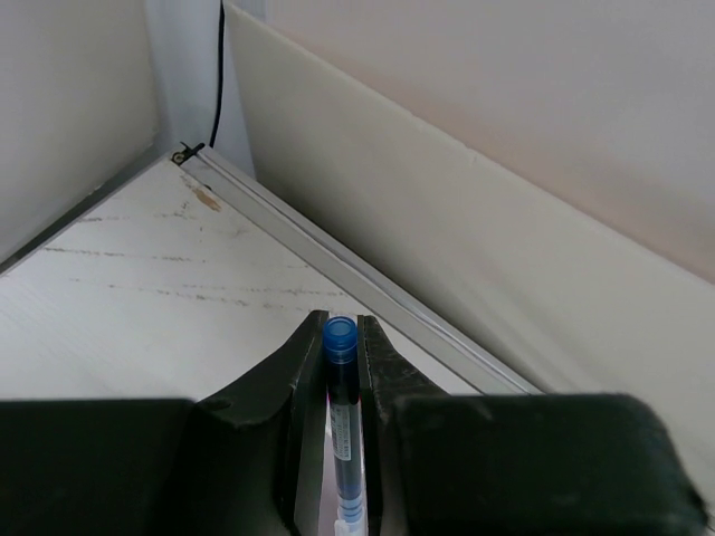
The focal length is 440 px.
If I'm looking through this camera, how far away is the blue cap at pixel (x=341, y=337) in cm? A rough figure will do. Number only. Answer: 12
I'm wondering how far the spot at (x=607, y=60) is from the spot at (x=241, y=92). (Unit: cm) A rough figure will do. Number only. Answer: 32
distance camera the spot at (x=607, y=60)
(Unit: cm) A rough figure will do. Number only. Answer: 21
